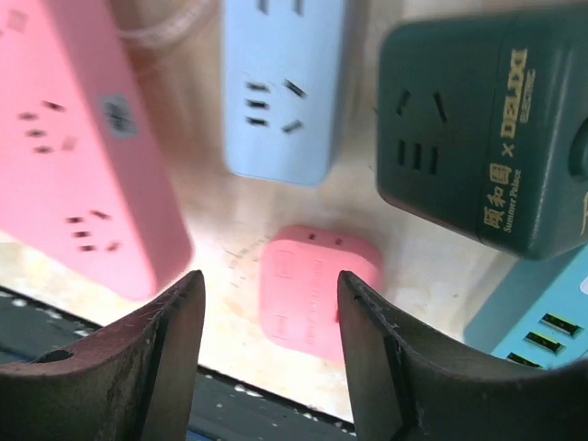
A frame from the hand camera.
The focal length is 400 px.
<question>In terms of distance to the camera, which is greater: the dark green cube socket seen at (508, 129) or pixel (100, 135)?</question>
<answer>pixel (100, 135)</answer>
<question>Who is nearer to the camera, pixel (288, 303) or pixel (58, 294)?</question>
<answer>pixel (288, 303)</answer>
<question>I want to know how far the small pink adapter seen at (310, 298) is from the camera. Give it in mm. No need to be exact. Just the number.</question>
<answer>190</answer>
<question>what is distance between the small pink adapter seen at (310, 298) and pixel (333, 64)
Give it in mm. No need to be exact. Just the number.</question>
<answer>105</answer>
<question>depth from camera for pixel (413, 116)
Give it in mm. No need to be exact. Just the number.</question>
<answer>110</answer>
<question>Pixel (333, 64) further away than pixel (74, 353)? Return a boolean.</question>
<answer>True</answer>
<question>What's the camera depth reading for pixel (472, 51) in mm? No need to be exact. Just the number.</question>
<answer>92</answer>
